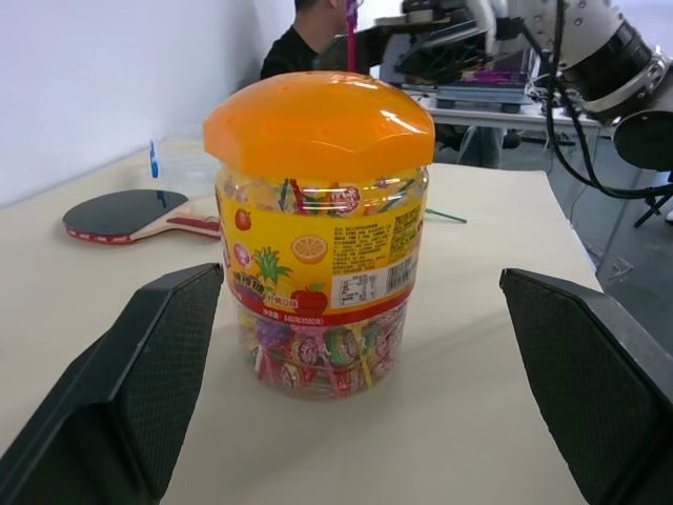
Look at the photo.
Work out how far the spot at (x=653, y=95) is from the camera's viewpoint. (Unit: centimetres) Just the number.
32.1
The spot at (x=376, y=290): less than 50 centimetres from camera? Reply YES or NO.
YES
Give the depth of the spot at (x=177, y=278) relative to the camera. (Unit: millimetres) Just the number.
83
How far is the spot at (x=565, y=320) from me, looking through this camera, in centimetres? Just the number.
7.5
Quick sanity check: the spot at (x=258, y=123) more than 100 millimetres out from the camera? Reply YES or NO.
YES
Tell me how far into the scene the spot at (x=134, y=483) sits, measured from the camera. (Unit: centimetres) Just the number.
6.2
